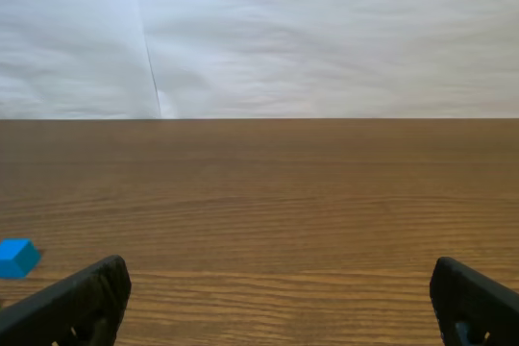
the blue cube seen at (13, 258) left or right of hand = Left.
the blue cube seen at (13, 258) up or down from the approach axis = Down.
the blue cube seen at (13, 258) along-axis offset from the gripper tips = 5.7 inches.
